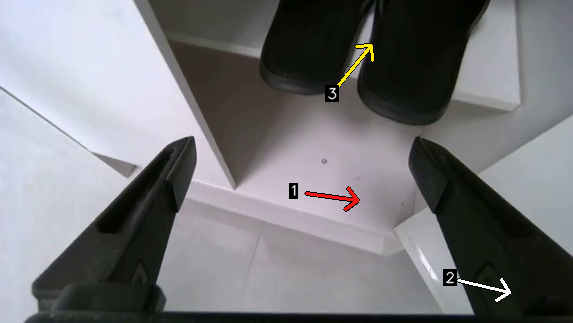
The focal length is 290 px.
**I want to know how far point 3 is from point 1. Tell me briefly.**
0.246m

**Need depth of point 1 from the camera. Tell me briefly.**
0.435m or so.

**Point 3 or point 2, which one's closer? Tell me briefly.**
Point 2, it seems.

